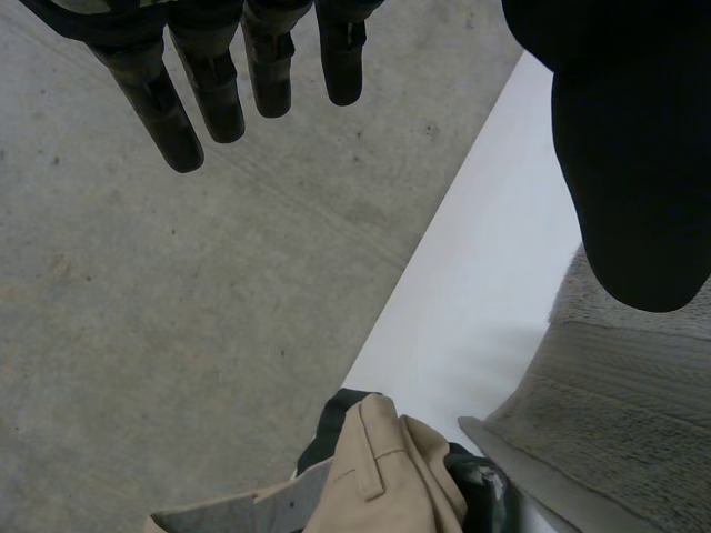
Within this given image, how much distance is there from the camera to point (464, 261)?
48.6cm

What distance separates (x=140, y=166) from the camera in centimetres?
59.4

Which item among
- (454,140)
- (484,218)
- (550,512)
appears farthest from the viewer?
(454,140)

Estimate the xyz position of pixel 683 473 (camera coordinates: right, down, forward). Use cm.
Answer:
(13.6, 8.5, 18.0)

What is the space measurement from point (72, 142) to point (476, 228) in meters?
0.533

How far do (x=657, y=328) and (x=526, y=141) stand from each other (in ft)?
1.130

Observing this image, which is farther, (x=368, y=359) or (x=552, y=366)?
(x=368, y=359)

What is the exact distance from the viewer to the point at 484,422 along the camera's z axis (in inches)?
11.97

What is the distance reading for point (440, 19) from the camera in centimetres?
71.9

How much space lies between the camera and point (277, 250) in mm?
637

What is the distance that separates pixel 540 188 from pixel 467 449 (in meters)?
0.257

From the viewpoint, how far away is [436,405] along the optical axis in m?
0.374

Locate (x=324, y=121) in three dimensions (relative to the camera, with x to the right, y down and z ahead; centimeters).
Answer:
(-4.8, -22.6, 66.3)

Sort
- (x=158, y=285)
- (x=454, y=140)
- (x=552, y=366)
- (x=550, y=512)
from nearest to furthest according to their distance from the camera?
(x=550, y=512) < (x=552, y=366) < (x=158, y=285) < (x=454, y=140)

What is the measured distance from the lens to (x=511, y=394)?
29.6 cm

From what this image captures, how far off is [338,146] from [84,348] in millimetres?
451

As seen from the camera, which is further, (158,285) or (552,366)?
(158,285)

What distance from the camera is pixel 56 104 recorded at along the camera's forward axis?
1.870 ft

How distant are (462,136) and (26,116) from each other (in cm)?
62.6

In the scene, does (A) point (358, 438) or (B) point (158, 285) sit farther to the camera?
(B) point (158, 285)

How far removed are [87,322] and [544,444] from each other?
565mm

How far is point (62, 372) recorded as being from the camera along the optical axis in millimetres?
561

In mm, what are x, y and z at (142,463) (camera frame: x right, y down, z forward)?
(-287, 260, 581)
